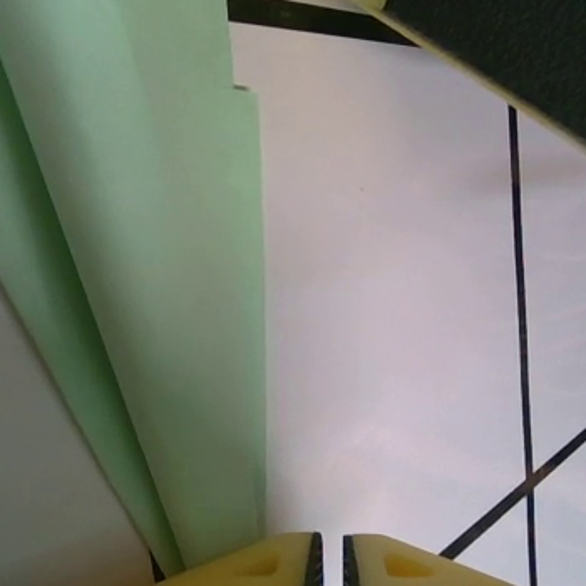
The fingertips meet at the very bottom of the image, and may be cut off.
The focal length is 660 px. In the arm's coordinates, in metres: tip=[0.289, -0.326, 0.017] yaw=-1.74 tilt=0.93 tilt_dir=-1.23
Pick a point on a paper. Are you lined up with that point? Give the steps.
Paper: at (109, 218)
Where the gripper would land if lowered vertically: (284, 545)
Gap right in the image ~ -0.028 m
Gap up in the image ~ 0.047 m
Image right, in the arm's axes = (cos(yaw), sin(yaw)) = (cos(-1.74), sin(-1.74)) = (-0.168, -0.986)
Image up, in the arm's axes = (-sin(yaw), cos(yaw)) = (0.986, -0.168)
Move = gap right * image right + gap up * image up = -0.028 * (-0.168, -0.986) + 0.047 * (0.986, -0.168) = (0.051, 0.020) m
Goal = tip + move = (0.289, -0.326) + (0.051, 0.020) = (0.340, -0.306) m
Length of the move = sqrt(0.051**2 + 0.020**2) = 0.055 m
Lined up (within 0.02 m)? 0.055 >= 0.02, so no
